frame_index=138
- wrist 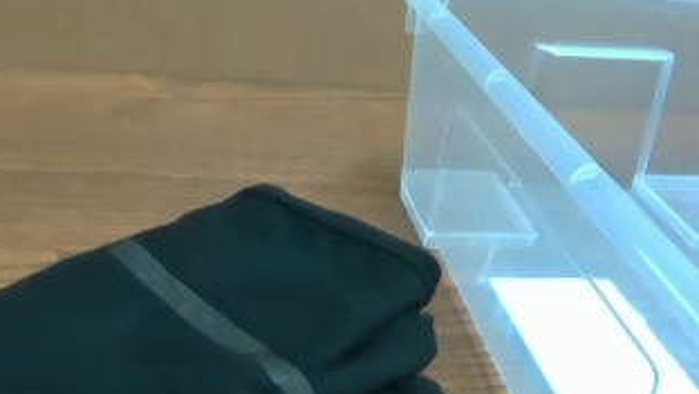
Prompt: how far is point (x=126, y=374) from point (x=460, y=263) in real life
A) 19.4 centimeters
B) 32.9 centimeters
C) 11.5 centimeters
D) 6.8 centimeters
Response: A

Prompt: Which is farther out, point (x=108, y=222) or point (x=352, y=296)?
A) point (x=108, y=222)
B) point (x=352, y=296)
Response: A

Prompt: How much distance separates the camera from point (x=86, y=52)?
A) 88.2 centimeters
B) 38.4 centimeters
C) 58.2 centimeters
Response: C

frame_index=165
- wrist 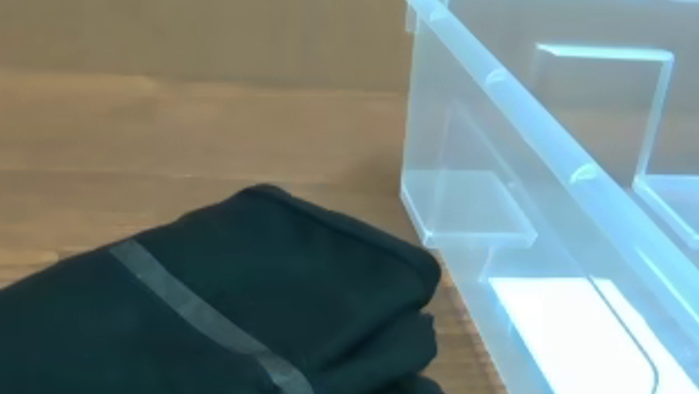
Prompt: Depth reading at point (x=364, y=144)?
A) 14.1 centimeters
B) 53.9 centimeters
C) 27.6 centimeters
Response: B

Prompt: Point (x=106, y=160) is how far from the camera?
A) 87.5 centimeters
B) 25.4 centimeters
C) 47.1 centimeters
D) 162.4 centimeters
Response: C

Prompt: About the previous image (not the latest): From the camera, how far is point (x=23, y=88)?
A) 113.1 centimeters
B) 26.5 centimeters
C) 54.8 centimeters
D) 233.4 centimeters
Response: C

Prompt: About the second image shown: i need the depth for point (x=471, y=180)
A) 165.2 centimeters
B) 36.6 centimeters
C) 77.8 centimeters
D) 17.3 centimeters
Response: B

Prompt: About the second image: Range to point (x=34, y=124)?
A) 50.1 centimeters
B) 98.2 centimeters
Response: A

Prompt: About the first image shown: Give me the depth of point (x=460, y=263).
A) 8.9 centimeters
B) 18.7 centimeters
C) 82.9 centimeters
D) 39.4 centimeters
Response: D

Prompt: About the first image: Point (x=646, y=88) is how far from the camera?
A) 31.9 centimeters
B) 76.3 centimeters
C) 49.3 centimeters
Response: C

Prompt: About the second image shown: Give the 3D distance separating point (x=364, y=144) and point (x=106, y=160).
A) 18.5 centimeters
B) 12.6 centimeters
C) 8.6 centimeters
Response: A

